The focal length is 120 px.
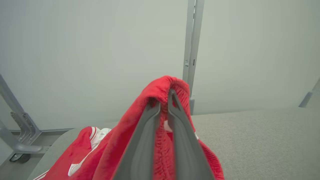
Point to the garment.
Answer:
(152, 95)

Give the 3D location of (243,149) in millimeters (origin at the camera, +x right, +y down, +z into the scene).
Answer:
(245, 183, 342)

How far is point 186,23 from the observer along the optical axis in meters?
0.560

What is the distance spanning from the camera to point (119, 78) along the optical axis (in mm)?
657

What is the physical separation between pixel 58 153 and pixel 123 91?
40.1 cm

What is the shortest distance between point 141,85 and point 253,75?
69.1 cm

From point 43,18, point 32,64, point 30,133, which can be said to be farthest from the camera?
point 30,133

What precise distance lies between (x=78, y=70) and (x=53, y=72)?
0.417ft

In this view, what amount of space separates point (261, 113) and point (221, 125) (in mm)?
209

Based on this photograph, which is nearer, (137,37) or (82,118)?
(137,37)

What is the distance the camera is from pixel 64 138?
0.406 m

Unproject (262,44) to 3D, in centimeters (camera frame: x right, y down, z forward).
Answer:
(57.2, -23.1, 65.0)

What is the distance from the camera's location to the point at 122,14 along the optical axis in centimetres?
51.6

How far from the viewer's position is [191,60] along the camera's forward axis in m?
0.663

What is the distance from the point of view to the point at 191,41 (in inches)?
24.18

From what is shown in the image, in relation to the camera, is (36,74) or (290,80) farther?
(290,80)

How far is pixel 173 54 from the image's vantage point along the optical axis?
0.626m

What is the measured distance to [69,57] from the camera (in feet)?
1.888
